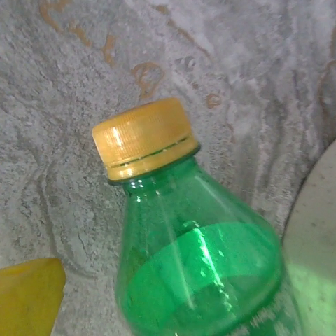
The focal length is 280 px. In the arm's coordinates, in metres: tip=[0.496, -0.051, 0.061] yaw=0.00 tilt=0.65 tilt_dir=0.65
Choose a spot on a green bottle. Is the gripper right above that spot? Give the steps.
Green bottle: at (192, 266)
Where the gripper would land: (199, 271)
Offset right in the picture: about -0.009 m
Offset up in the picture: about 0.008 m
Picture right, in the arm's axes = (cos(yaw), sin(yaw)) = (cos(0.00), sin(0.00)) = (1.000, 0.000)
Picture up, in the arm's axes = (-sin(yaw), cos(yaw)) = (0.000, 1.000)
Move = offset right * picture right + offset up * picture up = -0.009 * (1.000, 0.000) + 0.008 * (0.000, 1.000) = (-0.009, 0.008) m
New position = tip + move = (0.496, -0.051) + (-0.009, 0.008) = (0.487, -0.043) m
Length of the move = sqrt((-0.009)^2 + 0.008^2) = 0.012 m
Lined up (within 0.02 m)? 0.012 < 0.02, so yes
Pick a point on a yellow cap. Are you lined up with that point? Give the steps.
Yellow cap: at (145, 138)
Where the gripper would land: (199, 271)
Offset right in the picture: about -0.020 m
Offset up in the picture: about 0.044 m
Picture right, in the arm's axes = (cos(yaw), sin(yaw)) = (cos(0.00), sin(0.00)) = (1.000, 0.000)
Picture up, in the arm's axes = (-sin(yaw), cos(yaw)) = (0.000, 1.000)
Move = offset right * picture right + offset up * picture up = -0.020 * (1.000, 0.000) + 0.044 * (0.000, 1.000) = (-0.020, 0.044) m
New position = tip + move = (0.496, -0.051) + (-0.020, 0.044) = (0.476, -0.007) m
Length of the move = sqrt((-0.020)^2 + 0.044^2) = 0.048 m
Lined up (within 0.02 m)? 0.048 >= 0.02, so no
